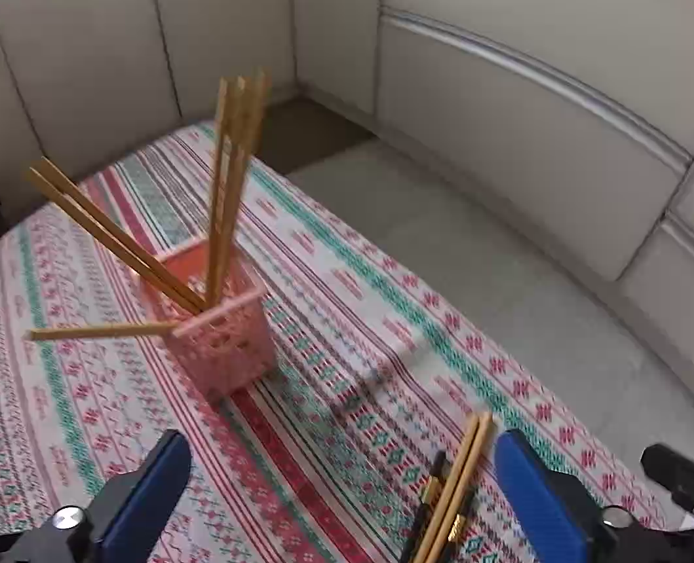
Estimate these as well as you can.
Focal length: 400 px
Operator: Is the patterned tablecloth @ (x=319, y=540) nearer to the camera than point (x=357, y=35), or the other way round? Answer in JSON.
Robot: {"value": "patterned tablecloth @ (x=319, y=540)"}
Operator: Distance from point (x=118, y=436) to the pink lattice holder @ (x=222, y=336)? (in cm) Answer in JSON.
Robot: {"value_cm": 13.8}
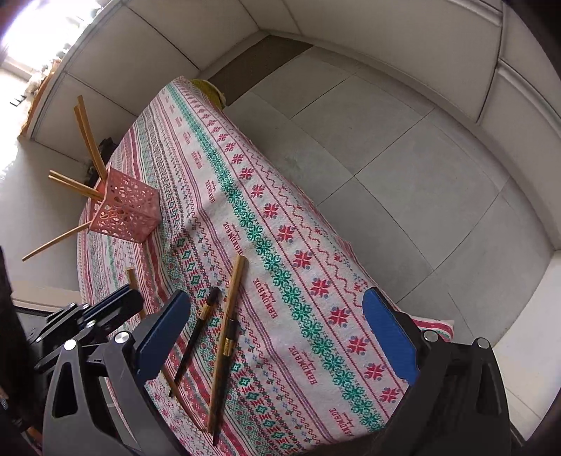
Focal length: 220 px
Operator: Is point (x=219, y=196) nearer to the camera than the loose chopsticks @ (x=224, y=340), or the other way round? Answer in JSON.
Robot: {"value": "loose chopsticks @ (x=224, y=340)"}
Operator: Distance from point (x=219, y=196) to the loose chopsticks @ (x=224, y=340)? (in cm) Answer in JSON.
Robot: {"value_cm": 15.2}
